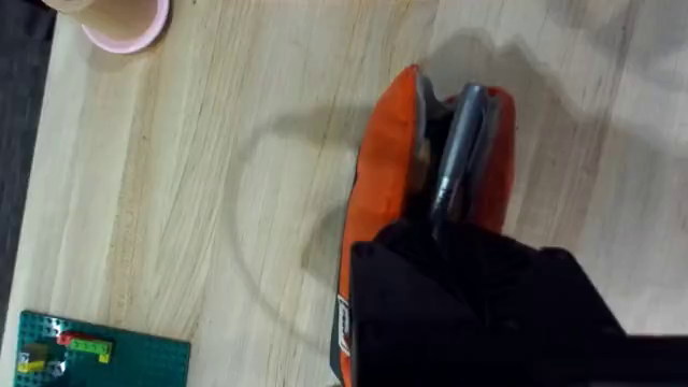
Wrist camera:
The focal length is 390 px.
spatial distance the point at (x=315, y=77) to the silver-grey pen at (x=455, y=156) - 5.9 inches
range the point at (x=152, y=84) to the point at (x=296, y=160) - 5.4 inches
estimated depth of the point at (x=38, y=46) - 50.9 inches
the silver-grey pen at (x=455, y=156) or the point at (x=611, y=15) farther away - the point at (x=611, y=15)
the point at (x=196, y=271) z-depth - 12.8 inches
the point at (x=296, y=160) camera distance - 12.2 inches
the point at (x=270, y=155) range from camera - 12.3 inches
